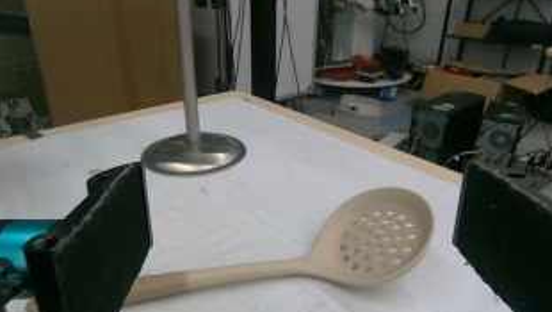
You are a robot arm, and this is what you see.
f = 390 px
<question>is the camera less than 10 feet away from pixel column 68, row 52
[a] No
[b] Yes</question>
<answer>b</answer>
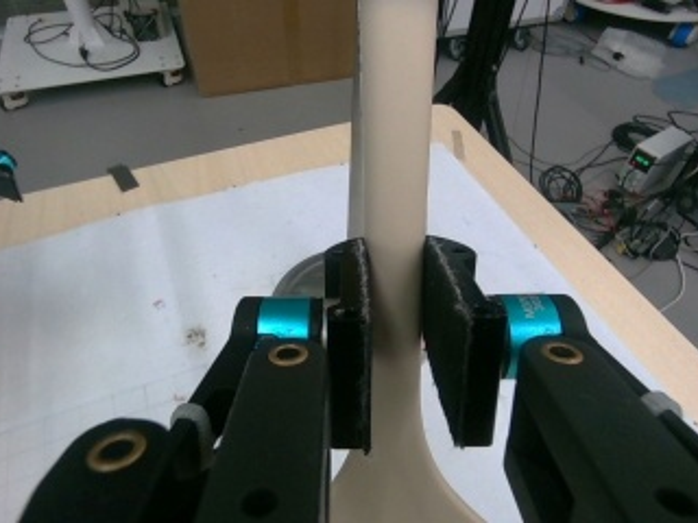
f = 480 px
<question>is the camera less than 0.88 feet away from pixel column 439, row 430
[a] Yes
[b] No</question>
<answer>b</answer>
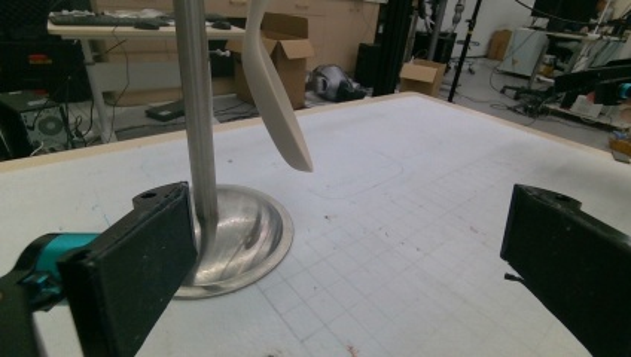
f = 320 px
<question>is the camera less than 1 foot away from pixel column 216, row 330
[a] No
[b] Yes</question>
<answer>b</answer>
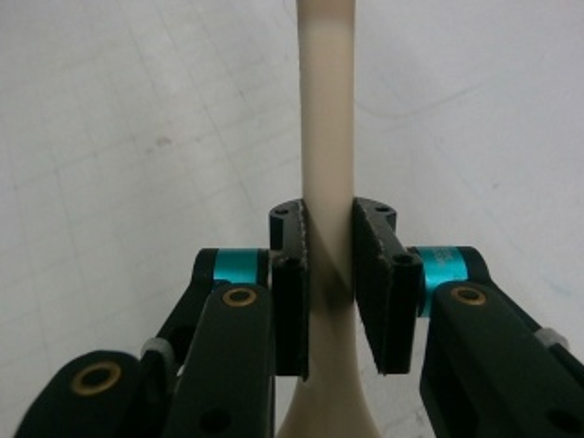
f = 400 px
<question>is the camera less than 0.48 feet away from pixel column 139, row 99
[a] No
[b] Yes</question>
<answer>a</answer>
